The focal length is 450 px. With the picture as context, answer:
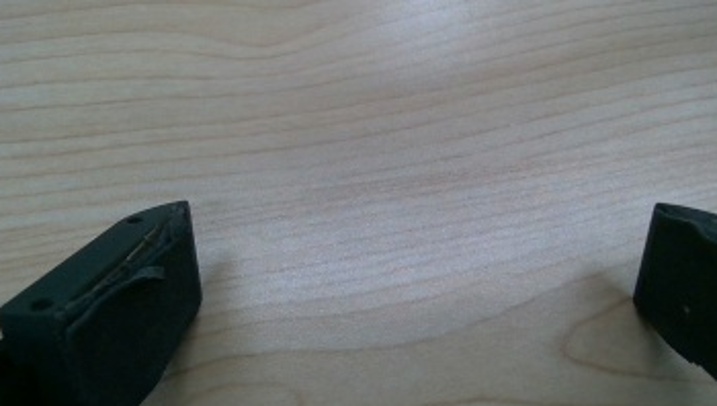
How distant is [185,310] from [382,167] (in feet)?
0.180

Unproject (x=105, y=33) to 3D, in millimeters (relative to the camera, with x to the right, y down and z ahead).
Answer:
(-74, -49, 132)

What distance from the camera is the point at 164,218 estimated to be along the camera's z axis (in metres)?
0.076

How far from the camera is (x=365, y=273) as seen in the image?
9.9 centimetres

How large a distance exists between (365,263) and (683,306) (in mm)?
60

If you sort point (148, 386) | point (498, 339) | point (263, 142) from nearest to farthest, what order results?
point (148, 386) → point (498, 339) → point (263, 142)

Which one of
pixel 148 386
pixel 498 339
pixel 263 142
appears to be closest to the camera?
pixel 148 386

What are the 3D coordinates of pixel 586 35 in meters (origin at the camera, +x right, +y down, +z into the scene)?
(0.066, -0.048, 0.126)

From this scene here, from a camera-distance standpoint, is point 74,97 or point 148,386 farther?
point 74,97

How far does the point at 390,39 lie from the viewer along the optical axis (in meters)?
0.127

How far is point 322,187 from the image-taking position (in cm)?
10.8

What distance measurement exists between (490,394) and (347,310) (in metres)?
0.034

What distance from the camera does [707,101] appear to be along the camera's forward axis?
11.5 centimetres

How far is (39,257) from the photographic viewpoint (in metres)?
0.103

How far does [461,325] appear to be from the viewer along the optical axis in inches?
3.67

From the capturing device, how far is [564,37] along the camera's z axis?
0.126 m

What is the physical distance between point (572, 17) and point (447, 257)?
8.5 centimetres

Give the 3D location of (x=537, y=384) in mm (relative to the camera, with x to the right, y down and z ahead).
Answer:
(36, 37, 88)

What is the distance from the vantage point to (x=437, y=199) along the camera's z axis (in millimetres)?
106

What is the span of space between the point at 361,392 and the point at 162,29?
0.115m

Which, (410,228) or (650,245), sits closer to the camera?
(650,245)

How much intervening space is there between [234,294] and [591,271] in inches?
3.11

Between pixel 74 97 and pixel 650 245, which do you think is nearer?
pixel 650 245
